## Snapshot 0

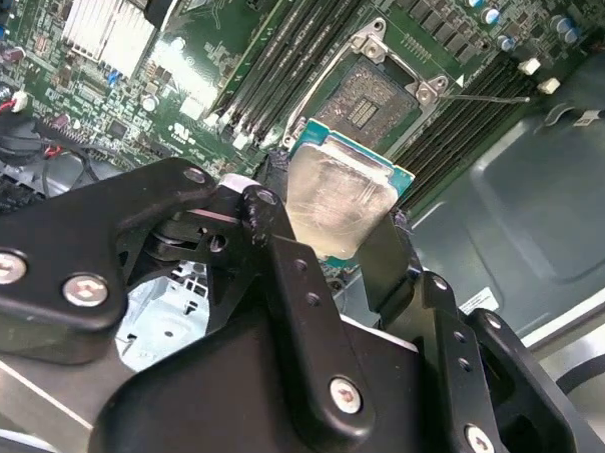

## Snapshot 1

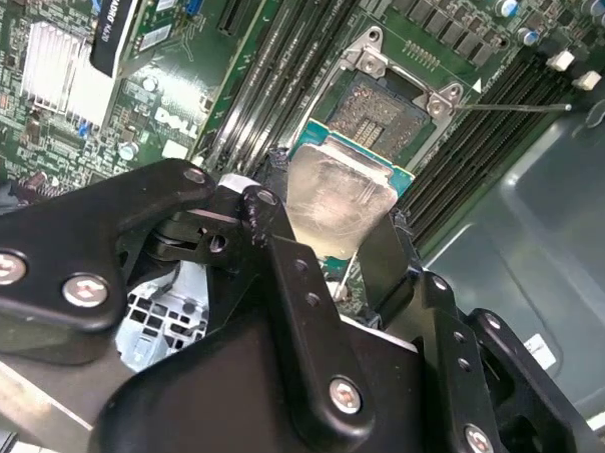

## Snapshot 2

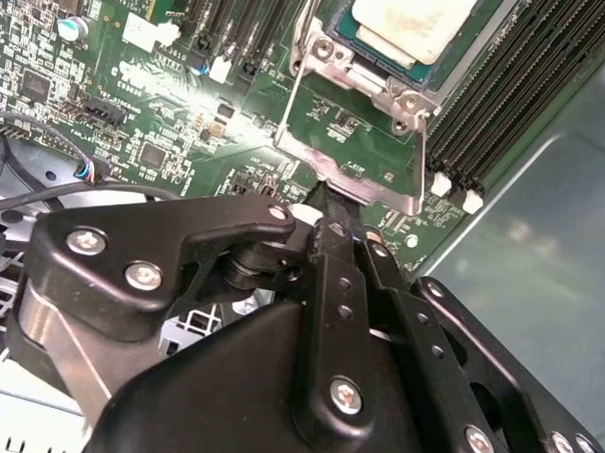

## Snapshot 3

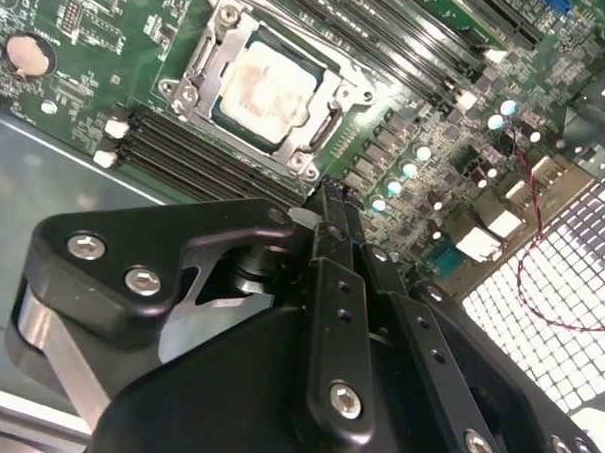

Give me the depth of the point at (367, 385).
I'd estimate 0.067 m.
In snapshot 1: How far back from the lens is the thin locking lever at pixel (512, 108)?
I'd say 0.222 m.
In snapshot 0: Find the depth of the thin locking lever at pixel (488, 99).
Its depth is about 0.262 m.
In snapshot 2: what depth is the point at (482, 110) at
0.186 m or so.
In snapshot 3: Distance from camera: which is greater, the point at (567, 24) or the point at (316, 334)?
The point at (567, 24) lies farther out.
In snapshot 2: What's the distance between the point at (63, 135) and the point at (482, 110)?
Around 0.203 m.
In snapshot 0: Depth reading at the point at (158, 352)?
Around 0.295 m.
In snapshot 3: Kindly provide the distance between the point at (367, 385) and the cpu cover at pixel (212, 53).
Somewhere around 0.185 m.
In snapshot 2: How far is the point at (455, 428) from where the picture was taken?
Looks like 0.065 m.
